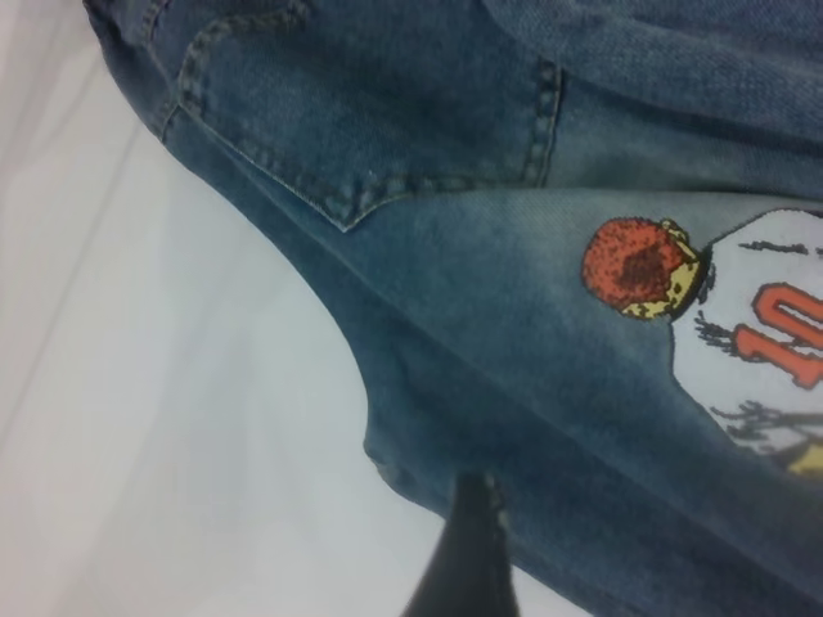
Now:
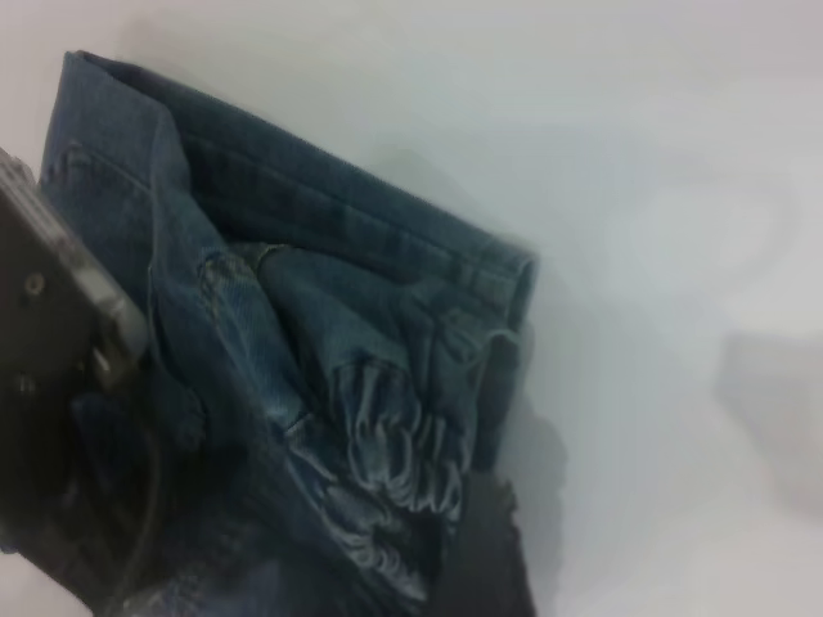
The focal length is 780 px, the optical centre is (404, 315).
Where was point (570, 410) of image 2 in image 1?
out of view
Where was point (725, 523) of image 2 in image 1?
out of view
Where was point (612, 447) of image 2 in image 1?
out of view
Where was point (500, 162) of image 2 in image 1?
out of view
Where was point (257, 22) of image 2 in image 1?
out of view
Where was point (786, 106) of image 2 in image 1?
out of view
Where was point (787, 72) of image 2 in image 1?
out of view
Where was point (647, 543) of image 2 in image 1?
out of view
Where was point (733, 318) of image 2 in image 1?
out of view
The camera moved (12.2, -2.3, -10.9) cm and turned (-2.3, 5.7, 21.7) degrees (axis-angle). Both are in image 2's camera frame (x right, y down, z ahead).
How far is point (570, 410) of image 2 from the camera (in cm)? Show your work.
Same point in image 1: out of view, so can't triangulate
Depth by eye: about 28.3 cm
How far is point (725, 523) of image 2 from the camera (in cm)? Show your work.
Same point in image 1: out of view, so can't triangulate
Depth by eye: about 25.9 cm
